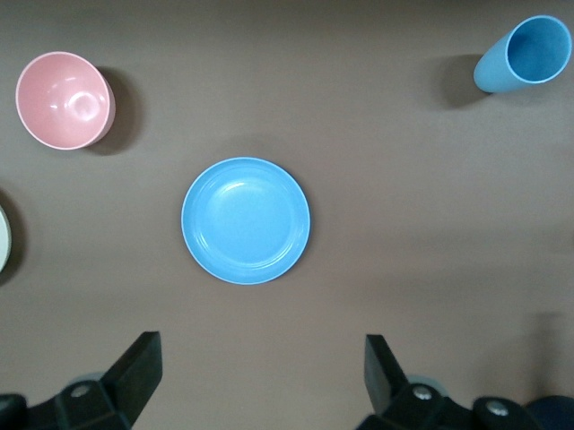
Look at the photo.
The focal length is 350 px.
> does the gripper's pointing line pass within 0.03 m of the light blue plate at (246, 221)
(yes/no)
No.
> How far ahead along the tool axis is the light blue plate at (246, 221) from the TCP, in m? Digits only.
0.391
